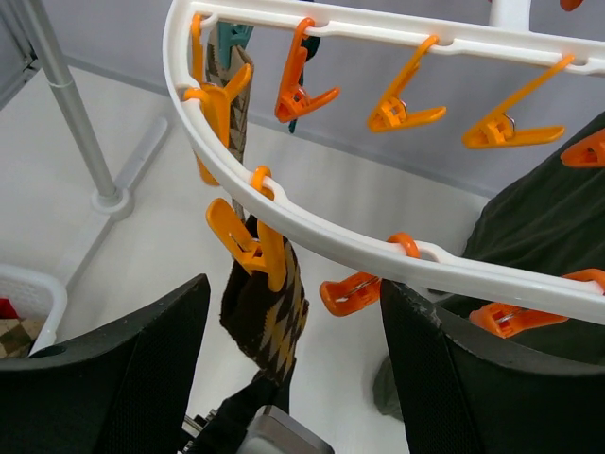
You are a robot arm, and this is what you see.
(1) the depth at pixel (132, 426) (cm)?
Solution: 8.1 cm
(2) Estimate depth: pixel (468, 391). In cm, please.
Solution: 7.4 cm
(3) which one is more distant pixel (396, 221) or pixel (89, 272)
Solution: pixel (396, 221)
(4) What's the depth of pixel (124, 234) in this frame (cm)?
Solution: 57.6 cm
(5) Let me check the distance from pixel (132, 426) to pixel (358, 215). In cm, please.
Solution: 61.2 cm
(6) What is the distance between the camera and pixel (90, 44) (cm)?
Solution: 70.4 cm
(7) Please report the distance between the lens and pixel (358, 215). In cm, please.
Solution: 67.3 cm
